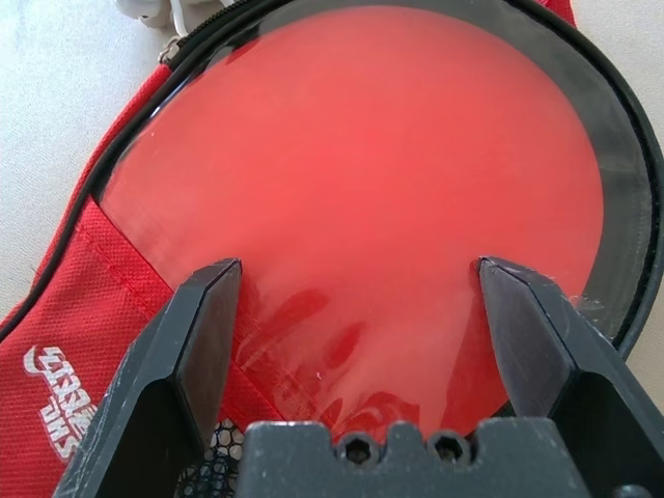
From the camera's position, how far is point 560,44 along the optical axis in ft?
0.456

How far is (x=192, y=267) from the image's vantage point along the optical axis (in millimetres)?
125

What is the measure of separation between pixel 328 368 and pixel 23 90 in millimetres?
177

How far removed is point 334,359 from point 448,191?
0.062 metres

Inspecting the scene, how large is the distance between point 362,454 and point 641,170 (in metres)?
0.125

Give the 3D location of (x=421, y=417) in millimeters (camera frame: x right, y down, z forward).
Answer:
(26, 45, 109)

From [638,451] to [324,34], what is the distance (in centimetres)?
14.5

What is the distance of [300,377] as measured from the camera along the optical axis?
0.114 meters

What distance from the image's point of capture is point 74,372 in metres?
0.117

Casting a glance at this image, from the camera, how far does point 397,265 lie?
122 millimetres

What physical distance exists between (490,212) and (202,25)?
121mm

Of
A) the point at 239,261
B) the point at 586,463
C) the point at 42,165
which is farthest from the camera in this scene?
the point at 42,165

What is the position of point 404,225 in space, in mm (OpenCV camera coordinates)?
(24, -7, 125)

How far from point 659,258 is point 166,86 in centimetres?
16.8

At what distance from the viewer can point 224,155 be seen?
0.444 feet

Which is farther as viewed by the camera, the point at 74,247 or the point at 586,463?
the point at 74,247

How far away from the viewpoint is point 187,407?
7.7 cm

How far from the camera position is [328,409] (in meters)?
0.110

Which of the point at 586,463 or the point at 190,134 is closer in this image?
the point at 586,463

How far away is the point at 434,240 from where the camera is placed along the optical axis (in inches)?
4.87

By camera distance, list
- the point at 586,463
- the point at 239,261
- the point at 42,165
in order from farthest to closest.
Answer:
the point at 42,165 > the point at 239,261 > the point at 586,463

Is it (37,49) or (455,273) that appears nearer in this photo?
(455,273)

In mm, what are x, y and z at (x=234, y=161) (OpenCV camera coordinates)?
(-30, -29, 134)
